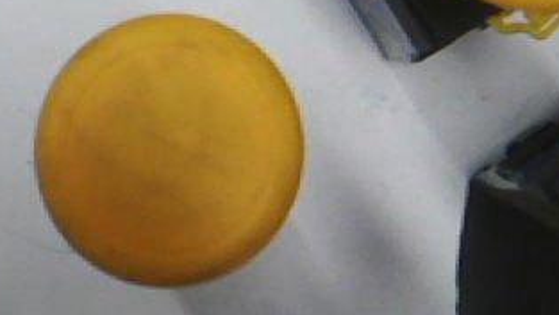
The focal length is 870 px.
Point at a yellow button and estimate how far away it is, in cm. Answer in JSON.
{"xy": [168, 133], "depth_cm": 12.1}
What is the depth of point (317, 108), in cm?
19.7
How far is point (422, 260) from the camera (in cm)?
19.3
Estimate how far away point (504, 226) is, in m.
0.095
